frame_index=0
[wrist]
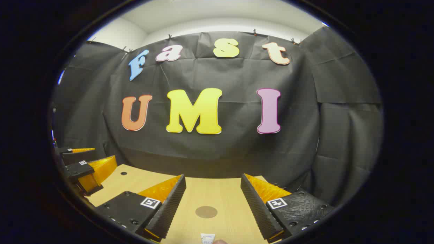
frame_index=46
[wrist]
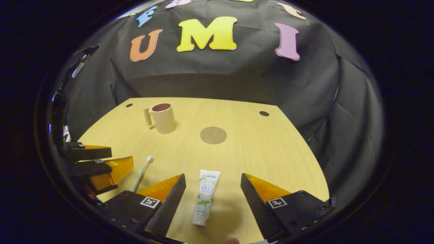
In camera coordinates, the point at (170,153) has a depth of twenty-eight centimetres.
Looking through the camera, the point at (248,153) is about thirty centimetres away.
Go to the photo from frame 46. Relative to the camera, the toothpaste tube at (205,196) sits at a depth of sixteen centimetres.
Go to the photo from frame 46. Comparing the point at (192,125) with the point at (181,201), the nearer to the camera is the point at (181,201).
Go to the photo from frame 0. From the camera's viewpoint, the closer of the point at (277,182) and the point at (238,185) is the point at (238,185).
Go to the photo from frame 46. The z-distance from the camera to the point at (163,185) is ten centimetres.
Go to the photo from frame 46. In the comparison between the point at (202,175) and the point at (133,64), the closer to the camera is the point at (202,175).
